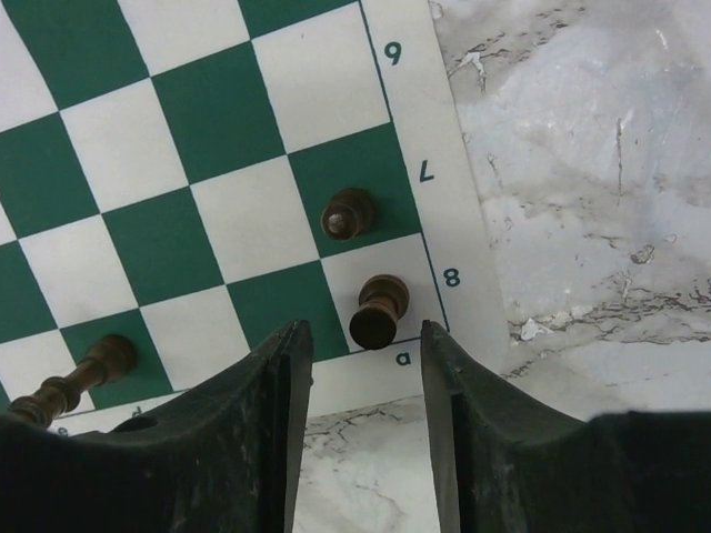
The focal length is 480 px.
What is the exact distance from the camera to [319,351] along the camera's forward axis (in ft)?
0.586

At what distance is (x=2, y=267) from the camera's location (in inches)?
7.56

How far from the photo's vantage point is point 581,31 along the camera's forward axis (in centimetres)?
13.9

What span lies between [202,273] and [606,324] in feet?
0.471

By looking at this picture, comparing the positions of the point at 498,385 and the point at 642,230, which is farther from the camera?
the point at 642,230

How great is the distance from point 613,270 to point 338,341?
0.098 meters

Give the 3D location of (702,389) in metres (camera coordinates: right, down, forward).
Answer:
(0.121, 0.043, 0.160)

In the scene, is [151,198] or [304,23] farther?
[151,198]

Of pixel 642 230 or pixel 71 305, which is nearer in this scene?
pixel 642 230

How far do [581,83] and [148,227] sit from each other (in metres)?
0.153

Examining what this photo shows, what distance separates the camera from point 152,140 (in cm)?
16.9

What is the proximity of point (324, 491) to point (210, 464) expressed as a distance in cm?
14.9

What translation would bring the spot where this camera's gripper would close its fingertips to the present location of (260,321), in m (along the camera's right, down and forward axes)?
(-0.038, 0.000, 0.031)

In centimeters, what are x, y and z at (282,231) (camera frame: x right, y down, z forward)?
(-2.5, -1.2, 16.9)

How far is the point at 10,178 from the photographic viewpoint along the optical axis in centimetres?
18.2

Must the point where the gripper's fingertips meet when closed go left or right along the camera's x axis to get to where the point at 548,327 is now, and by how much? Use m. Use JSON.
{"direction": "right", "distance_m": 0.064}

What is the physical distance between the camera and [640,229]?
150 millimetres

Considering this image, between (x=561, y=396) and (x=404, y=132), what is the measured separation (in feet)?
0.355

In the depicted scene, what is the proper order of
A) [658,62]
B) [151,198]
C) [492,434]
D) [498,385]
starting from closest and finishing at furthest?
[492,434], [498,385], [658,62], [151,198]

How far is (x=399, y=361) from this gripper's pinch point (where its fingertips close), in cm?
3.2

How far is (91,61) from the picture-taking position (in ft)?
0.542

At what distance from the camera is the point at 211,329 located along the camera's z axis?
0.184 m

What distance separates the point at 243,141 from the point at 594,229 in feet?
0.392

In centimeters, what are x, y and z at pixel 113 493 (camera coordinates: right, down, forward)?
(-2.3, 2.2, 4.7)

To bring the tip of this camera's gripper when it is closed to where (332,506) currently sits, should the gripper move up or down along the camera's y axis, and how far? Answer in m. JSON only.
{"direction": "down", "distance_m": 0.079}

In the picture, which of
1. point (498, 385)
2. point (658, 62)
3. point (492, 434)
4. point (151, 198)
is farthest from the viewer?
point (151, 198)

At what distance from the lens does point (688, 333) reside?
0.512 feet
